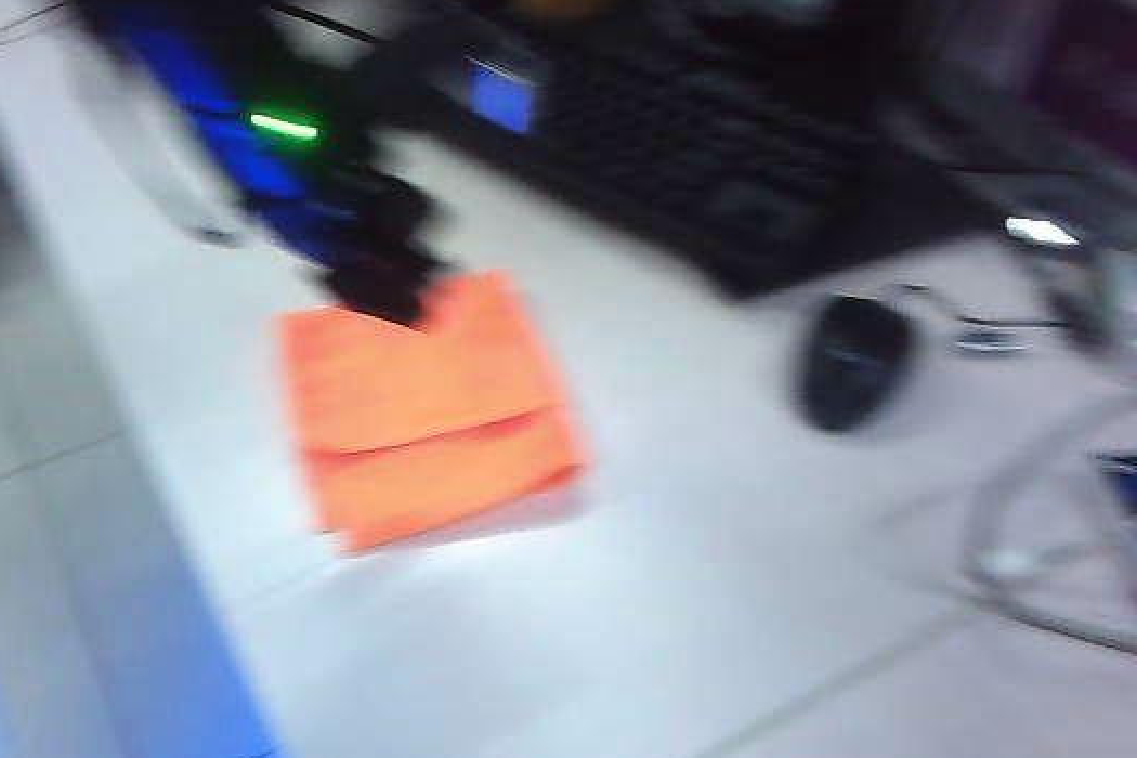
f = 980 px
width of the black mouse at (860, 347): 5 centimetres
